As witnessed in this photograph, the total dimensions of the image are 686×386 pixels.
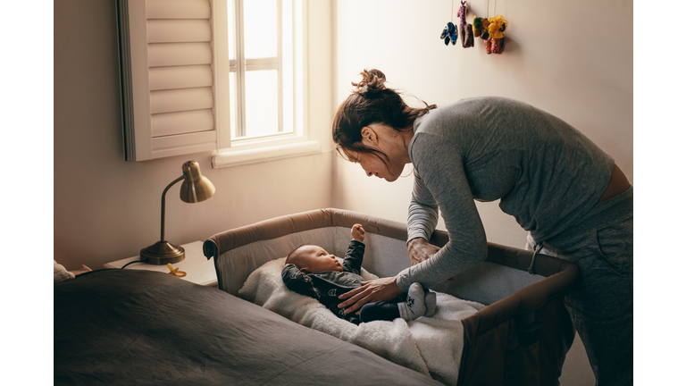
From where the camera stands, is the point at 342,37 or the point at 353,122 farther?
the point at 342,37

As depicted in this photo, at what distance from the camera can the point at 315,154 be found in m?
2.91

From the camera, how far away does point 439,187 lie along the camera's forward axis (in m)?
1.22

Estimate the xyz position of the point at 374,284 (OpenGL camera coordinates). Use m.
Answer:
(0.09, -0.27, -1.56)

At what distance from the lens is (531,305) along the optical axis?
125 centimetres

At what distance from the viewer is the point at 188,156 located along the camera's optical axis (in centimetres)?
238

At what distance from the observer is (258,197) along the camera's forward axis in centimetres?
270

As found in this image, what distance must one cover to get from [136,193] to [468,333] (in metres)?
1.65

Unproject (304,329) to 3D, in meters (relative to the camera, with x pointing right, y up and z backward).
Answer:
(-0.10, -0.36, -1.38)

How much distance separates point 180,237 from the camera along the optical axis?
7.98ft

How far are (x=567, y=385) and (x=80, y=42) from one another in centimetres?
235

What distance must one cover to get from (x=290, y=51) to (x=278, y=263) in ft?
4.52

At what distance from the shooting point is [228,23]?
8.18 feet

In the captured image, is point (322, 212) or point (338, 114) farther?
point (322, 212)

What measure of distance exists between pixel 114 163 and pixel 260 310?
106cm

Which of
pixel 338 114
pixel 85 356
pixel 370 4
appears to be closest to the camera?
pixel 85 356

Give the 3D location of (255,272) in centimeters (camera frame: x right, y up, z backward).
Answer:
(-30, -27, -178)

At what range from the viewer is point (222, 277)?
1721 mm

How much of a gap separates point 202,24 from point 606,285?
183 cm

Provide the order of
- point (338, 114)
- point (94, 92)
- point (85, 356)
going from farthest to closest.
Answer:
point (94, 92) → point (338, 114) → point (85, 356)

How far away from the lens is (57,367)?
1.18m

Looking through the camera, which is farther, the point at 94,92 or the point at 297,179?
the point at 297,179

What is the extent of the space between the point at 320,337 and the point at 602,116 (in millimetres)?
1307
